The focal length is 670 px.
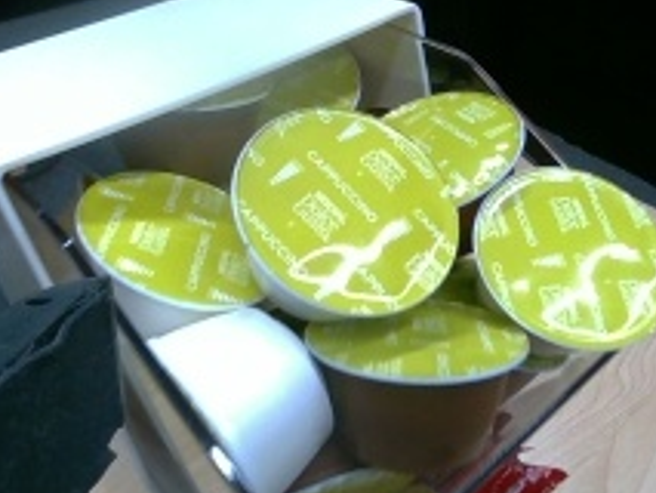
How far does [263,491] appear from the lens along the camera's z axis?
13.8 centimetres

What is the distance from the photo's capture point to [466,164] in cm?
18.0

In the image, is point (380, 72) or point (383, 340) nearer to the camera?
point (383, 340)

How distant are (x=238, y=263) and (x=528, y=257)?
0.239 feet

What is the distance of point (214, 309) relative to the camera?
0.152 metres

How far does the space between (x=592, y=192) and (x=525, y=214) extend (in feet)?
0.068

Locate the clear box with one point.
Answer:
[198, 469]

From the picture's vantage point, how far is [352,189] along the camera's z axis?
0.155 m

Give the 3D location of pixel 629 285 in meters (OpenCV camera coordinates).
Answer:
(0.077, 0.010, 0.168)

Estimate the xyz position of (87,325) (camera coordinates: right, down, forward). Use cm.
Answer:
(-3.1, 1.0, 8.6)

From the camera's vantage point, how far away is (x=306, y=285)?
141 mm

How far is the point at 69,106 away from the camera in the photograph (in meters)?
0.168

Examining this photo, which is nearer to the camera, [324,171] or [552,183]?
[324,171]

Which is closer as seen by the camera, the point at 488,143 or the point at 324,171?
the point at 324,171

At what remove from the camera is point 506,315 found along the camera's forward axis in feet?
0.528

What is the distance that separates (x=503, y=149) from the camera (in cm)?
17.9

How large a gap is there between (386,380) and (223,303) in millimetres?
42

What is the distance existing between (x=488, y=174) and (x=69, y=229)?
109 mm
